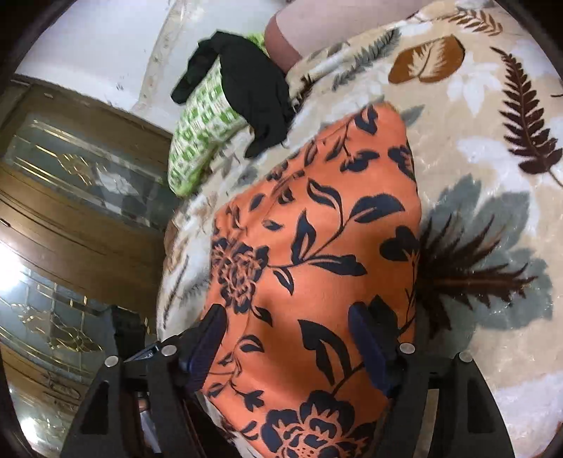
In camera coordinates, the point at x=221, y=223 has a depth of 10.2 inches.
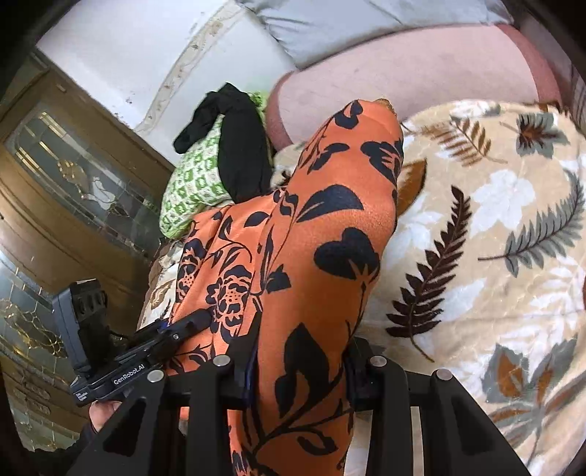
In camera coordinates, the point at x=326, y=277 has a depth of 2.8 inches.
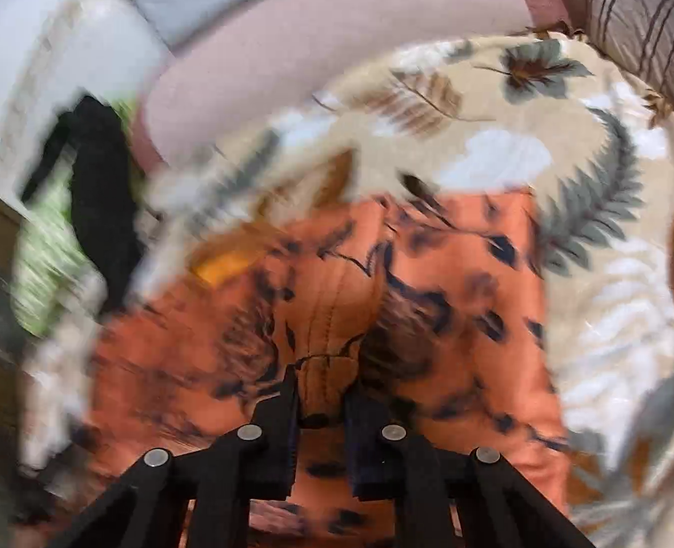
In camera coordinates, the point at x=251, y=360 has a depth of 8.5 inches.
